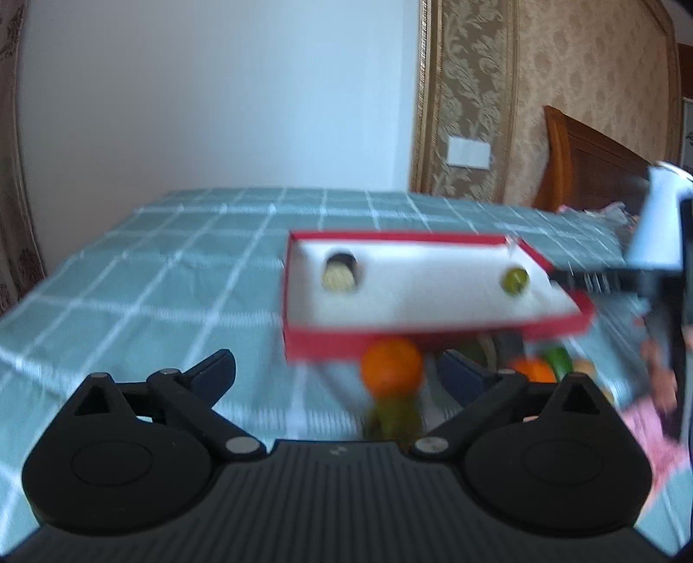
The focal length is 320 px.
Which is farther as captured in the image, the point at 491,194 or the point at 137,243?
the point at 491,194

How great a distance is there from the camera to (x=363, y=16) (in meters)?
0.721

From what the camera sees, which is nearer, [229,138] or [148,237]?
[148,237]

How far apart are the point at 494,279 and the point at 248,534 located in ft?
1.287

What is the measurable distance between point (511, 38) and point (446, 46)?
0.306 metres

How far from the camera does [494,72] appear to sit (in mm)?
814

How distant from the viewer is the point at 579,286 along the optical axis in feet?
0.652

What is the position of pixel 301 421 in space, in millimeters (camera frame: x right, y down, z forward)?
(-23, 94, 189)

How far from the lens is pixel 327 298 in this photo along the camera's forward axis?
0.313 m

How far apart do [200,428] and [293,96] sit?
91.1cm

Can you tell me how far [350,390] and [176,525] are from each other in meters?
0.188

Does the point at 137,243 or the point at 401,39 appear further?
the point at 401,39

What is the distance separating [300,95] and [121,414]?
91.3cm

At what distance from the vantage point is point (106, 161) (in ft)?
2.370

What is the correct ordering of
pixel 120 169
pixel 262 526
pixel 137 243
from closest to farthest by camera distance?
pixel 262 526 < pixel 137 243 < pixel 120 169

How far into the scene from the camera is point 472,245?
0.412 m

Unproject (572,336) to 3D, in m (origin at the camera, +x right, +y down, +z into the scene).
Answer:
(0.244, 0.065, 0.266)

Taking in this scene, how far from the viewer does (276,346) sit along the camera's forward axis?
252 millimetres

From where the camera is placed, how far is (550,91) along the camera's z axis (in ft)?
3.103

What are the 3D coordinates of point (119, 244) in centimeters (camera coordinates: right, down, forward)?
(-33.3, -4.5, 41.0)

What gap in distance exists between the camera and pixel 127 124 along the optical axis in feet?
2.291

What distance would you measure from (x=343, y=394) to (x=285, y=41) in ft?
2.921

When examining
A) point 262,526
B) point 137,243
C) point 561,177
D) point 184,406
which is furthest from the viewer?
point 561,177
